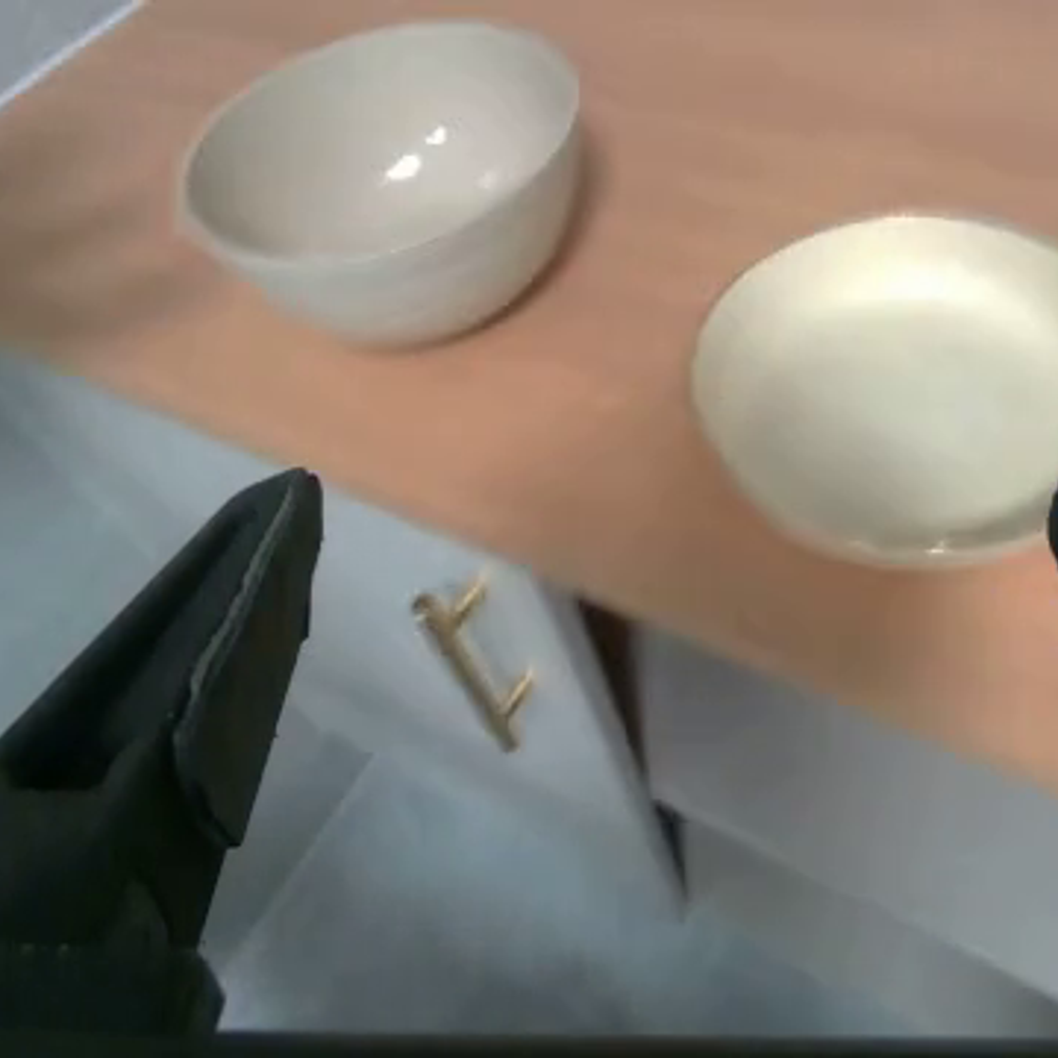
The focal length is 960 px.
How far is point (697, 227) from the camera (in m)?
0.39
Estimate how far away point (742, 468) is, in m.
0.30
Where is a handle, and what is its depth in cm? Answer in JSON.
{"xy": [439, 615], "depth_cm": 40.7}
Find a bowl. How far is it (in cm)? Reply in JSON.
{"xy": [380, 174], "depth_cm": 41.5}
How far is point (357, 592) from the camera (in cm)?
51.0
